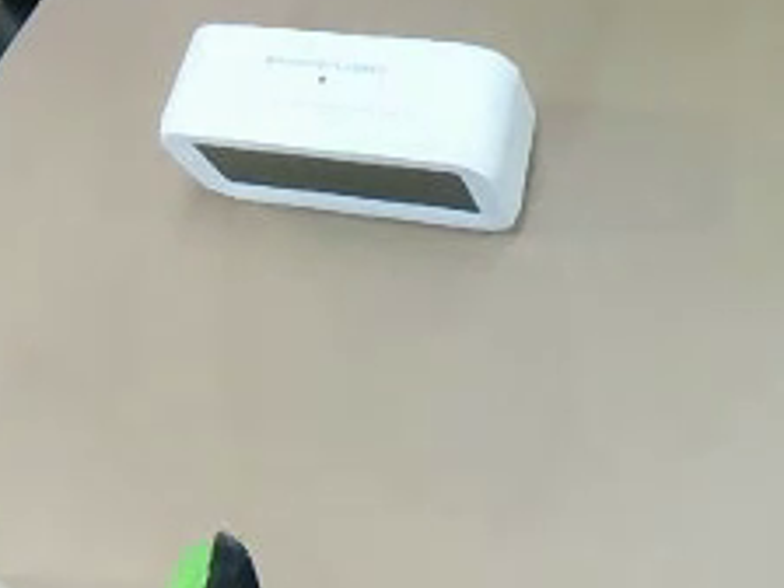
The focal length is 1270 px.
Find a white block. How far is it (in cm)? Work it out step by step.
Pixel: (351, 127)
Edge pixels: (169, 99), (534, 146)
Size in pixels = sqrt((534 - 169)**2 + (146 - 99)**2) = 368 px
Actual size ~ 14.0 cm
Depth = focal length * actual size / size in pixels = 1270 * 14.0 / 368 = 48.3 cm
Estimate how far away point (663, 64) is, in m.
0.516
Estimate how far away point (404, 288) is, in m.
0.500
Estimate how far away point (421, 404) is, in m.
0.482
